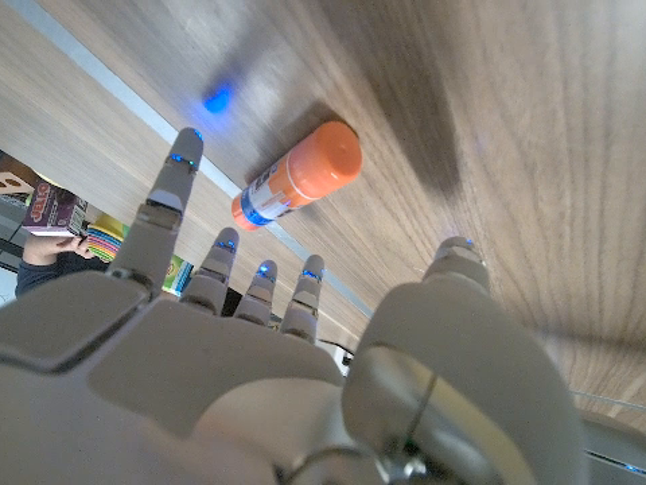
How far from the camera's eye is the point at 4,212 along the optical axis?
1292 mm

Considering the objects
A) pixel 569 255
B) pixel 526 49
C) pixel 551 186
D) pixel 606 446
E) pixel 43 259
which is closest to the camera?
pixel 526 49

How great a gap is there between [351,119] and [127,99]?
0.437 feet

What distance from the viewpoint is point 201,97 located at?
0.494ft

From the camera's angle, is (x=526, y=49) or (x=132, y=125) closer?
(x=526, y=49)

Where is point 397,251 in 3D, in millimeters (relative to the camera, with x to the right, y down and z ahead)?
(55, 6, 225)

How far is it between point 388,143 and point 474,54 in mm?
47

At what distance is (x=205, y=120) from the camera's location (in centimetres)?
16.4

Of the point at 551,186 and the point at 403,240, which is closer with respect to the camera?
the point at 551,186

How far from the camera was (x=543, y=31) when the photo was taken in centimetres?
9.1

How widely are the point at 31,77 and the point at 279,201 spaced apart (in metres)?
0.175

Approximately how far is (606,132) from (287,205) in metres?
0.128

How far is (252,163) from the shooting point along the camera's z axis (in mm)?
186

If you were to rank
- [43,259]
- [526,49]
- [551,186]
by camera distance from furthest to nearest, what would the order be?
1. [43,259]
2. [551,186]
3. [526,49]

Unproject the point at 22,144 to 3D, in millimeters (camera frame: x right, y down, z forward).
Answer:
(-284, -85, 265)

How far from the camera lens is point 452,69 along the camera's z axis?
0.106m

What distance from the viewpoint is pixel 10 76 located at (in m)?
0.181

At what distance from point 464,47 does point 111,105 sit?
0.193 m

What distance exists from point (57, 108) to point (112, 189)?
104 mm

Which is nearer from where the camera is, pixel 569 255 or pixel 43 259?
pixel 569 255

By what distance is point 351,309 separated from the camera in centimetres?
39.6

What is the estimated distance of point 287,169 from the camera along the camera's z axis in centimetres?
14.5

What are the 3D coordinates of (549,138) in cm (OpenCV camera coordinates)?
(8.4, -3.6, 11.8)
